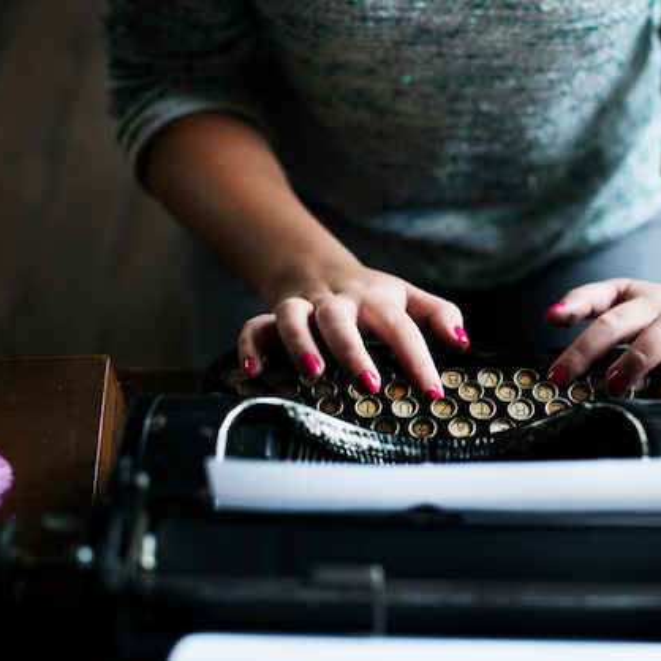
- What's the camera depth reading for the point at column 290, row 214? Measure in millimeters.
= 815
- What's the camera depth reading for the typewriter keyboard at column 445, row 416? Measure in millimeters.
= 706
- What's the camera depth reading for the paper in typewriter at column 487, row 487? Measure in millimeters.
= 586
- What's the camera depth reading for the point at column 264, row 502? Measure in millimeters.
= 595
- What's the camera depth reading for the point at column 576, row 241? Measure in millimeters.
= 911
